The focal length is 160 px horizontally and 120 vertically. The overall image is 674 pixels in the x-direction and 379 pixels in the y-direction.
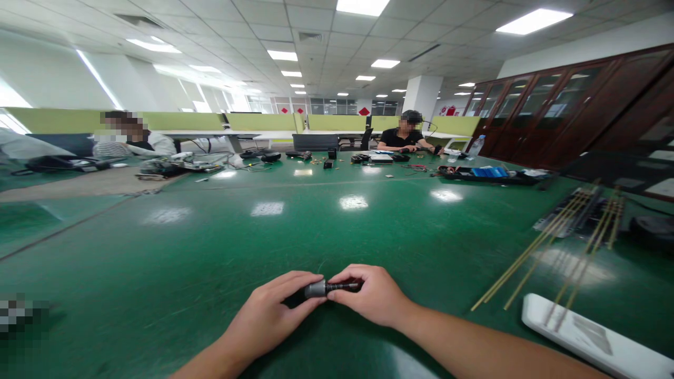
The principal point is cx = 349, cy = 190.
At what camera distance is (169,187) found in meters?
0.730

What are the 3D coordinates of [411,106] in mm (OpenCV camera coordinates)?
(2043, -3698, 5404)

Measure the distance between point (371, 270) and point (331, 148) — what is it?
3.620 feet

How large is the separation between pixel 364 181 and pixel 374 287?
0.626 metres

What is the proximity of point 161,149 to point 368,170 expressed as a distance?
207.6 cm

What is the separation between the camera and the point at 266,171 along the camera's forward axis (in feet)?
3.157

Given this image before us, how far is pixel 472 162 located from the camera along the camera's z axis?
4.094 ft

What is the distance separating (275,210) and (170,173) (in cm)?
77.7

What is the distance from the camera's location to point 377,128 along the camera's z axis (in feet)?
12.005

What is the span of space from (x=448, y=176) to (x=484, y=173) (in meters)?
0.182

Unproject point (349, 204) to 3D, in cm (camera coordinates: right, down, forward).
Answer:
(0.0, 6.9, 59.8)

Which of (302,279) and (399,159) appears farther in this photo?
(399,159)

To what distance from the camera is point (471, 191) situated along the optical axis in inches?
28.39

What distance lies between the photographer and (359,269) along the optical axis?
272 mm

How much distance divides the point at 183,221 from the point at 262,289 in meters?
0.461

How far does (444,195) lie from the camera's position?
0.674m

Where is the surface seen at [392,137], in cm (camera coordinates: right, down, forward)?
(44.3, -73.3, 171.1)

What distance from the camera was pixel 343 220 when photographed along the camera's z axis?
1.665ft

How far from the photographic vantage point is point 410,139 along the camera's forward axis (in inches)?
66.71
